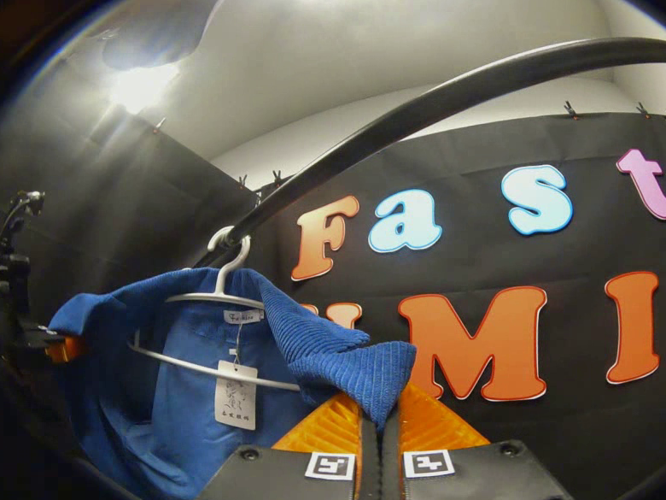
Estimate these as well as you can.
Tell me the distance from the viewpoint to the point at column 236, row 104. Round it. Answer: 187 centimetres.
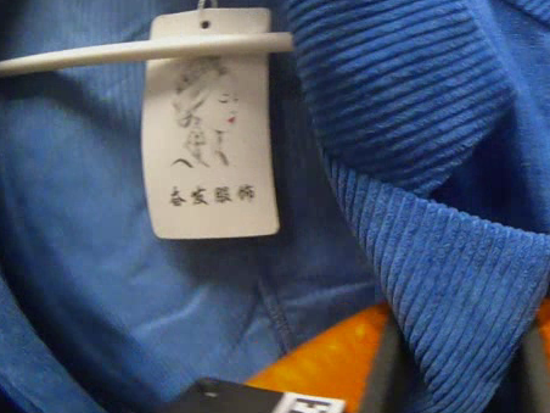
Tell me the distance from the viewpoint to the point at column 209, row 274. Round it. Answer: 18 centimetres.
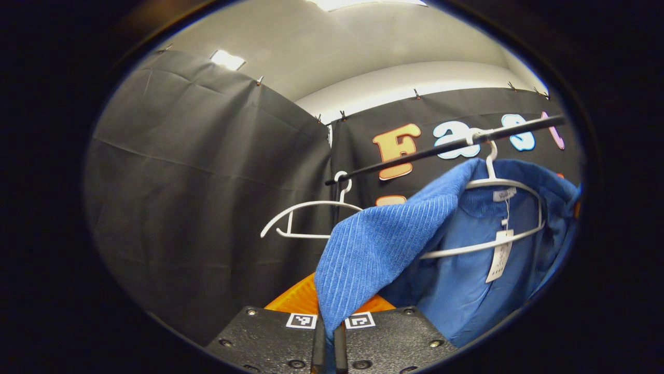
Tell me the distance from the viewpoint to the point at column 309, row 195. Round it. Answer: 87 centimetres.
